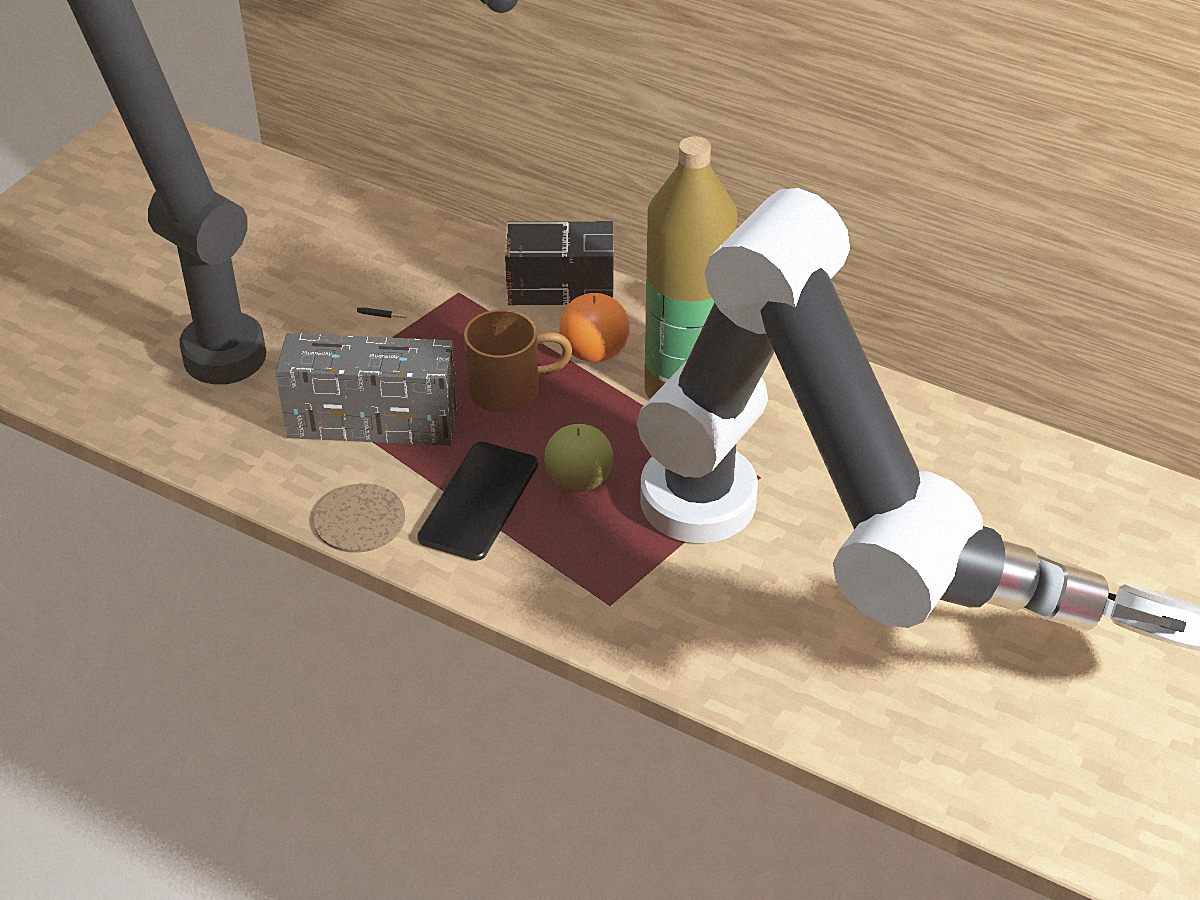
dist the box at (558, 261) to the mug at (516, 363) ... 0.6 feet
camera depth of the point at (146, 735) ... 8.3 feet
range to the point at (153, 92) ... 5.6 feet
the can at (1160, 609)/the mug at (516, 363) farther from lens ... the mug
